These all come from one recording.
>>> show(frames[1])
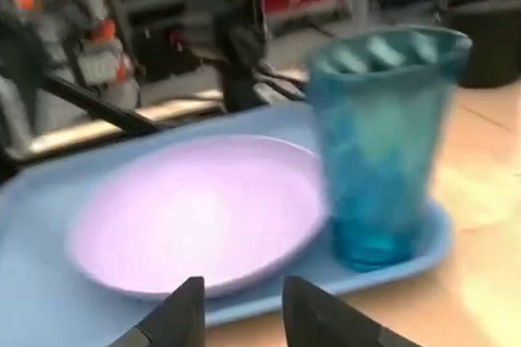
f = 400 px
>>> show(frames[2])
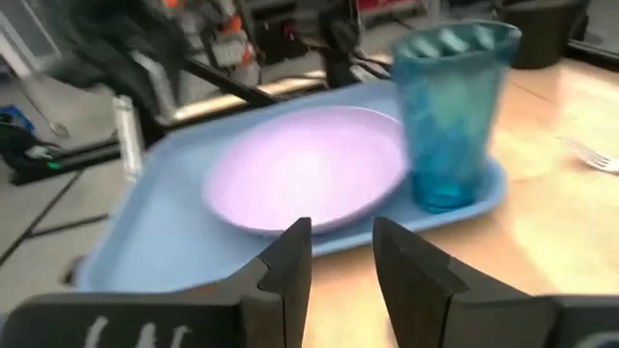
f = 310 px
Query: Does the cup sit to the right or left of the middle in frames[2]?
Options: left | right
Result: right
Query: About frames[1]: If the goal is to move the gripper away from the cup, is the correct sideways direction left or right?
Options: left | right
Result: left
